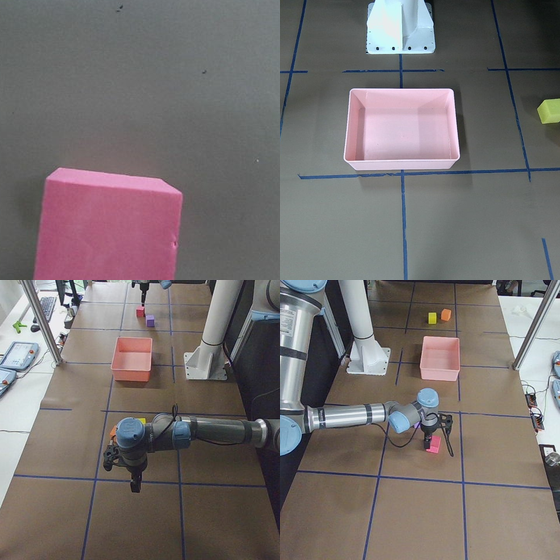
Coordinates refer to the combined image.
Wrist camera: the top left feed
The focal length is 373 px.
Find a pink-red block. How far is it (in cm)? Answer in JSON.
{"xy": [106, 244], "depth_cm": 16.6}
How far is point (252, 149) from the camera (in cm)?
22.7
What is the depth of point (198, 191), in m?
0.23
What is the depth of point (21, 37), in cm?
22.7
